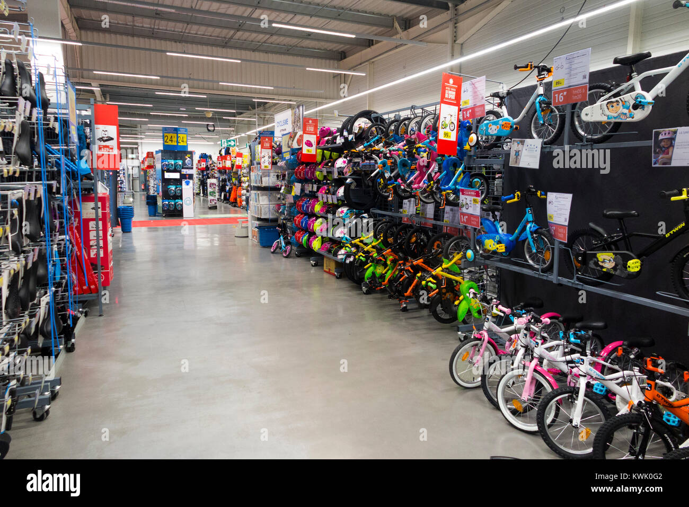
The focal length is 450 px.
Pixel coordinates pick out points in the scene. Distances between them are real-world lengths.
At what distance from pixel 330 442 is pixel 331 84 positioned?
17606 millimetres

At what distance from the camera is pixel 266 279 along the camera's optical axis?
780 centimetres

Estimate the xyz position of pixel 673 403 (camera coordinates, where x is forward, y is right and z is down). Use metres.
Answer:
(2.59, 1.90, 0.87)

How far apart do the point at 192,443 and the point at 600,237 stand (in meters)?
3.37

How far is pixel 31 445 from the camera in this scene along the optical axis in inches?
116

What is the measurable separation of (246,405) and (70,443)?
1179mm

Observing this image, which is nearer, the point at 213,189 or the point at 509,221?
the point at 509,221

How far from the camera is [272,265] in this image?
30.0 feet

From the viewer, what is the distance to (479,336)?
146 inches

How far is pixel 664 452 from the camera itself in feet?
9.50

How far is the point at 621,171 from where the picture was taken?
376 centimetres

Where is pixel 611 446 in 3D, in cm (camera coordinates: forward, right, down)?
(293, 175, 126)

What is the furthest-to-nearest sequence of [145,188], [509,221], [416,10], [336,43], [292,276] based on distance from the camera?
[145,188] > [336,43] > [416,10] > [292,276] > [509,221]

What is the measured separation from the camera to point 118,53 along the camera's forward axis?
15.2 meters

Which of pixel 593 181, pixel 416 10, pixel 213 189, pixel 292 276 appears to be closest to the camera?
pixel 593 181

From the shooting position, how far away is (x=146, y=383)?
3859 mm

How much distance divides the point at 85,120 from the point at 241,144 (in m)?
27.5

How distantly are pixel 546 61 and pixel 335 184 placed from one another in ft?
18.2

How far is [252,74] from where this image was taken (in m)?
17.3

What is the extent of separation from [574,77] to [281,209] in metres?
8.16

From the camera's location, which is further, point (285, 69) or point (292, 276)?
point (285, 69)

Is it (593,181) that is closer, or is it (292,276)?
(593,181)
